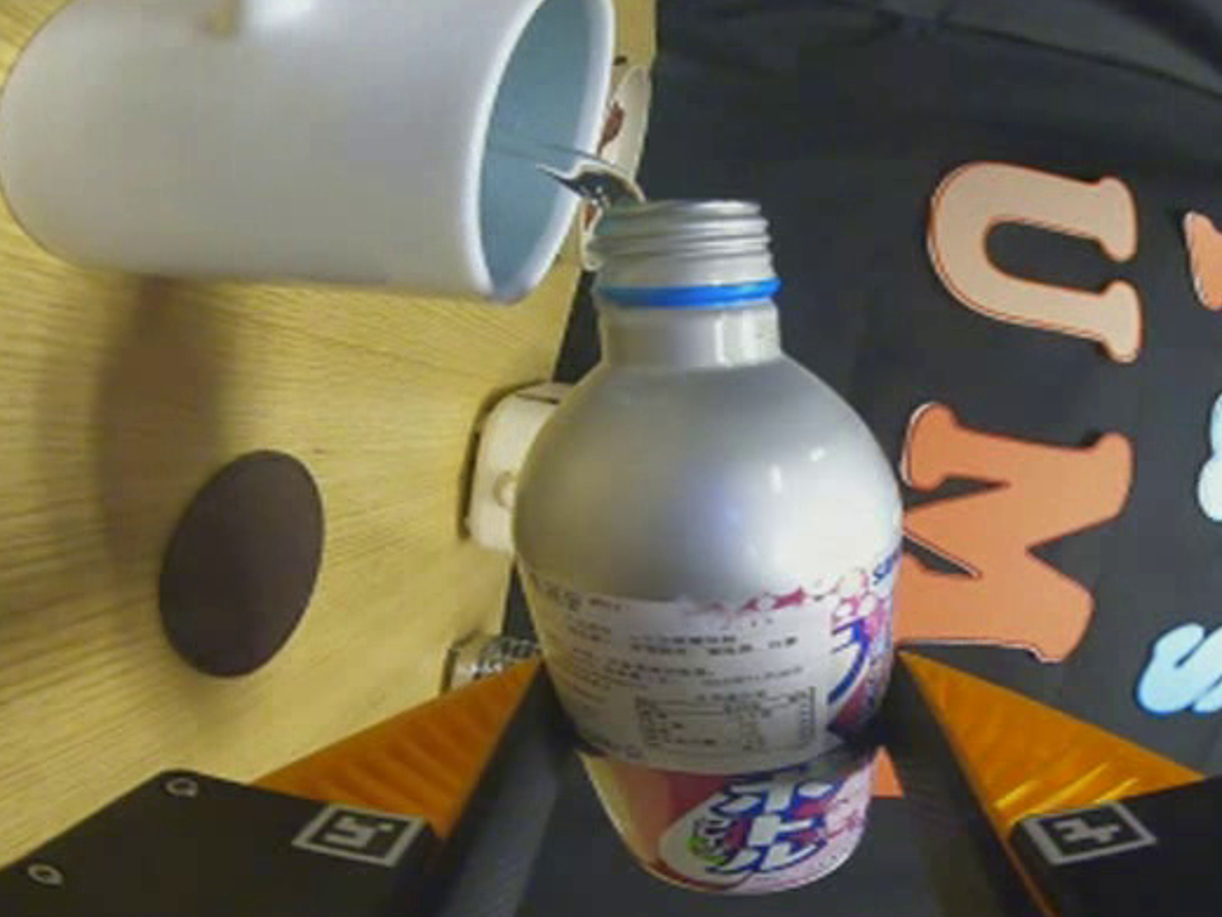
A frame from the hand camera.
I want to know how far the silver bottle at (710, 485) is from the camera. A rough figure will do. Estimated at 4 inches.
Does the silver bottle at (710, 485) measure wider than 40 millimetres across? yes
